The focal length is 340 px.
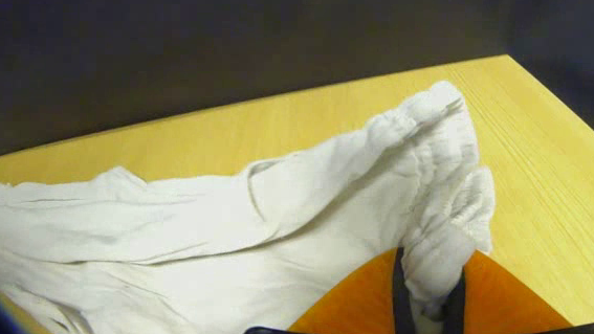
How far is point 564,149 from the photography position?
8.44 inches

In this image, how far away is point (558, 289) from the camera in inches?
5.71

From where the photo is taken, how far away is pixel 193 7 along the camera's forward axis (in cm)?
27.5

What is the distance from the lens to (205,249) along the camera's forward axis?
21.7 centimetres

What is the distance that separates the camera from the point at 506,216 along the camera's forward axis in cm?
19.6

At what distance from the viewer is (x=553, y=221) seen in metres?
0.178

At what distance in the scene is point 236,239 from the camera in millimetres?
215

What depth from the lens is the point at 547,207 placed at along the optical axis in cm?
18.7
